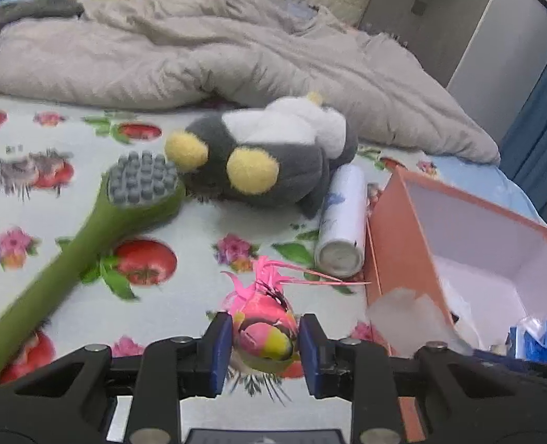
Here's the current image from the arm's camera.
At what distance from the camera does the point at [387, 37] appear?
1.261 metres
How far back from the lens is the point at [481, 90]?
1.923 metres
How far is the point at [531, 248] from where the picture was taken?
0.532 metres
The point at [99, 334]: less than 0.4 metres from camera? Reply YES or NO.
YES
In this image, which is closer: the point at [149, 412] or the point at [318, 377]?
the point at [149, 412]
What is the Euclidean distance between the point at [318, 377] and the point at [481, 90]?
2.311 metres
